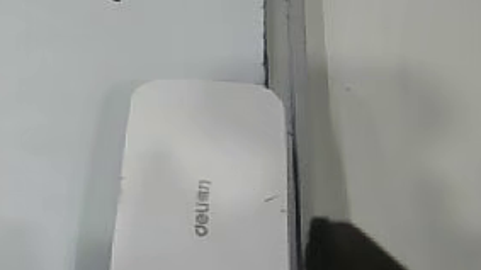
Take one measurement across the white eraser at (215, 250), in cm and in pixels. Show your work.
Actual size ≈ 5.3 cm
Endpoints: (113, 245), (289, 254)
Apparent size = √((289 - 113)² + (254 - 245)²) = 176 px
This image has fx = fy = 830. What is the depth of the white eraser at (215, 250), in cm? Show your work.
Depth = focal length × actual size / apparent size = 830 × 5.3 / 176 = 25.0 cm
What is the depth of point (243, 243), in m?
0.251
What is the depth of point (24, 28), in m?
0.345
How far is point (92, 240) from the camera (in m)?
0.289
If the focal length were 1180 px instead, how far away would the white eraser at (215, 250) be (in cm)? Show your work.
Depth = focal length × actual size / apparent size = 1180 × 5.3 / 176 = 35.5 cm
